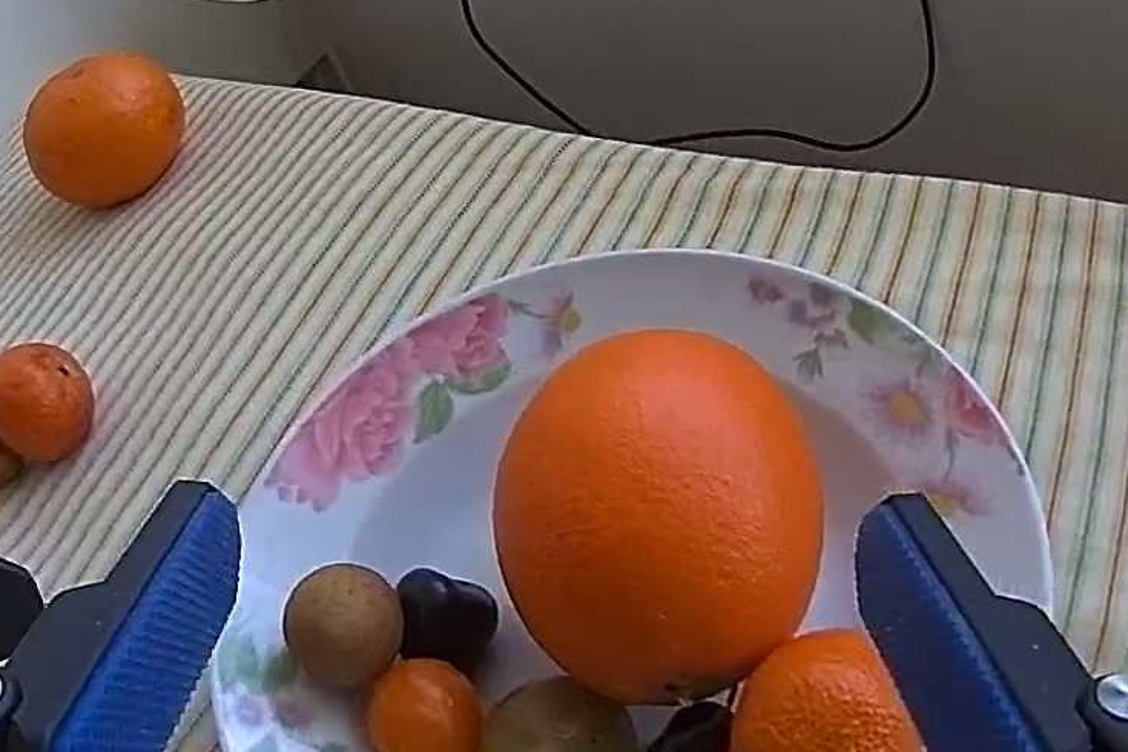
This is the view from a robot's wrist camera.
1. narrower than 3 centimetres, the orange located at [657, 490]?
no
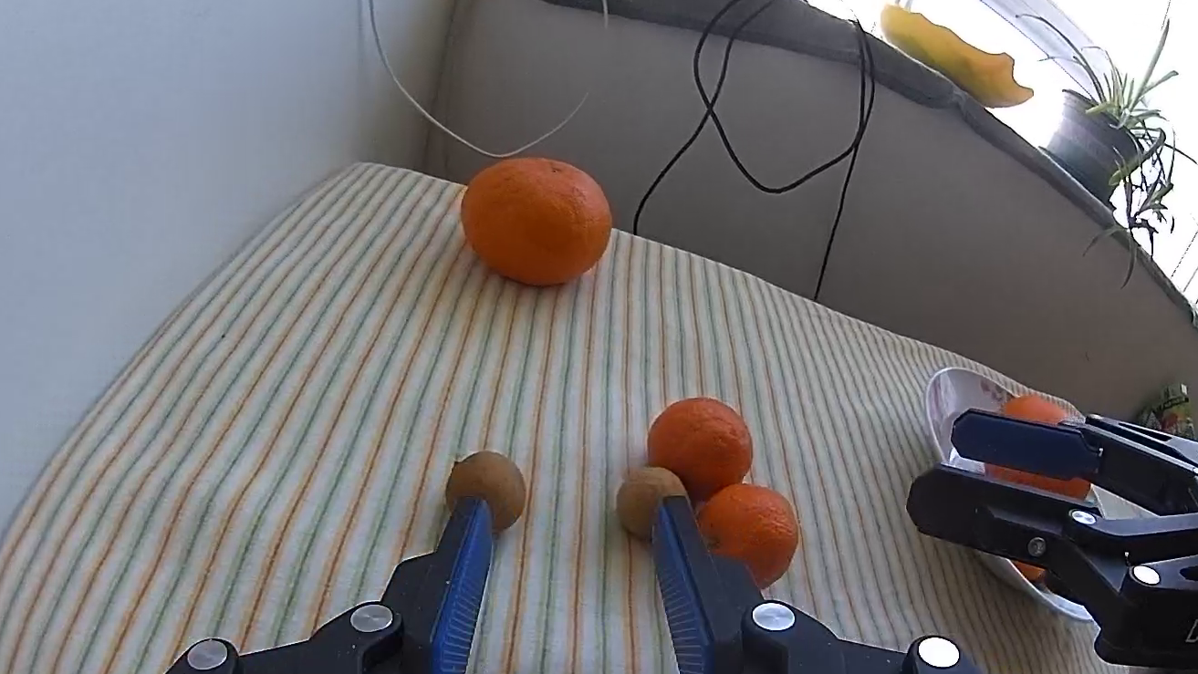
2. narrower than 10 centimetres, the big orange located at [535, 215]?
yes
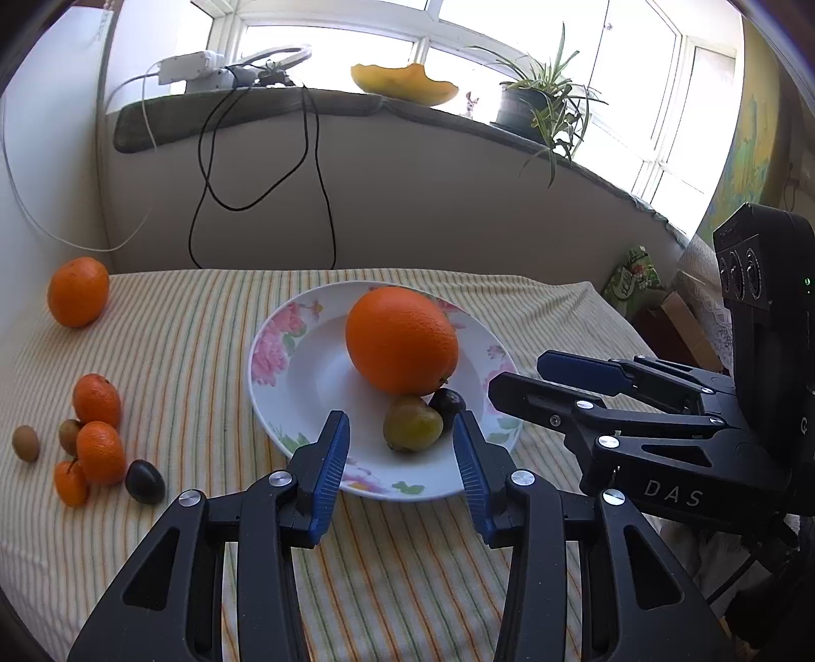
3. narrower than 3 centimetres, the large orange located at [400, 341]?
no
